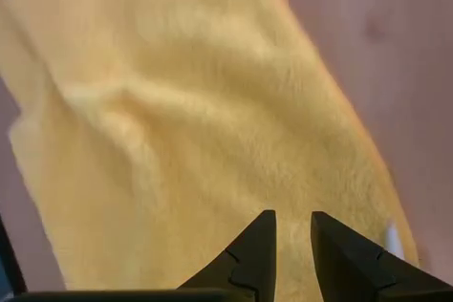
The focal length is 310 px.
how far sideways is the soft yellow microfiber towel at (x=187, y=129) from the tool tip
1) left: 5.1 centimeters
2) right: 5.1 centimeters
1

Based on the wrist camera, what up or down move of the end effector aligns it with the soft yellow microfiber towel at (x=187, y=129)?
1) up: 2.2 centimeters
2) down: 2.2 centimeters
1

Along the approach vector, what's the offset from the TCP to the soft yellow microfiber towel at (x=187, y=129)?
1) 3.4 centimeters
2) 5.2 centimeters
2

